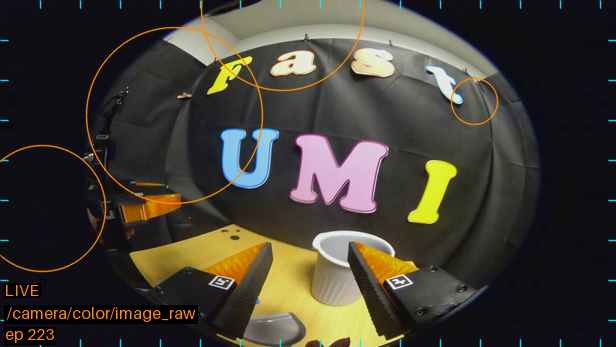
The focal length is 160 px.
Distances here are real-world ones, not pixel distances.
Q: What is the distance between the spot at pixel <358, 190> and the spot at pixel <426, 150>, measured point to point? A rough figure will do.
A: 12 inches
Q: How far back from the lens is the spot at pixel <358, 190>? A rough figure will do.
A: 21 inches
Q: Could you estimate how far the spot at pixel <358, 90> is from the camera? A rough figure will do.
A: 19 inches
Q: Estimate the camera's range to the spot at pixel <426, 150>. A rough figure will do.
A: 17 inches
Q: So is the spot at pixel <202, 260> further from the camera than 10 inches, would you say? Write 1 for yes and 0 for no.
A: 1
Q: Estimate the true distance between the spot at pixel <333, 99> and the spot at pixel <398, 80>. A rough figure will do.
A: 12 inches
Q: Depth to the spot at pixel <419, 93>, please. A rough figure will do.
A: 16 inches
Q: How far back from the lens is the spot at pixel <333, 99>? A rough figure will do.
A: 20 inches
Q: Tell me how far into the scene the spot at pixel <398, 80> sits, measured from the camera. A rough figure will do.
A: 16 inches
